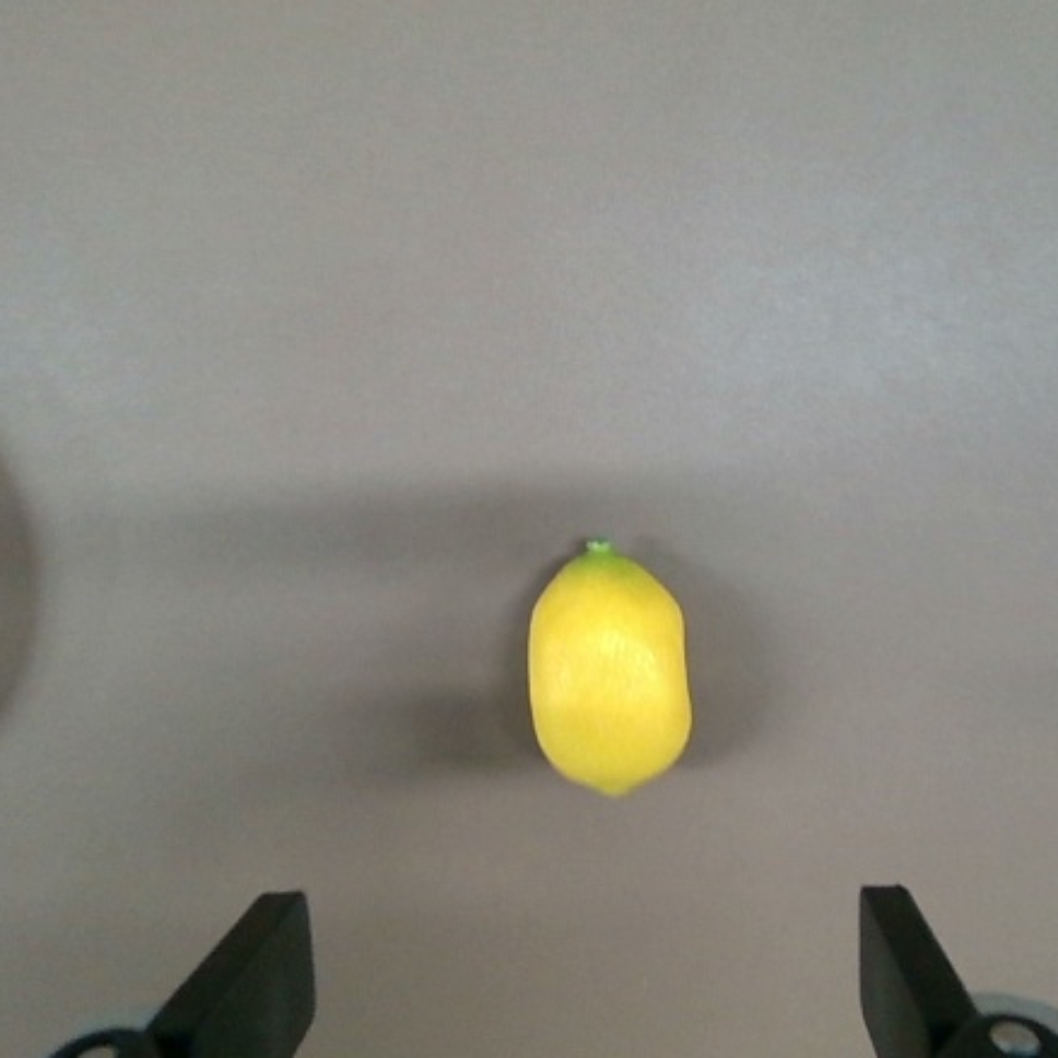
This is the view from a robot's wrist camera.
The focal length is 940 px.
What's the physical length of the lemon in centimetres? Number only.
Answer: 9.0
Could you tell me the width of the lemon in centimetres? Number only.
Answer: 5.4
